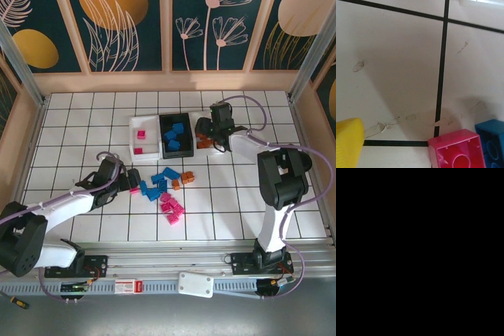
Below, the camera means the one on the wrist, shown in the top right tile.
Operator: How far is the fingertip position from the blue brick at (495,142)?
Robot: The gap between the jaw tips and the blue brick at (495,142) is about 5.5 cm.
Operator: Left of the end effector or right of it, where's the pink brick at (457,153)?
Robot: Relative to the end effector, the pink brick at (457,153) falls on the right.
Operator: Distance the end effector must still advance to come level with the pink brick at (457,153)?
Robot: Projected onto the approach axis, the distance from the fingertips to the pink brick at (457,153) comes to 0.6 cm.
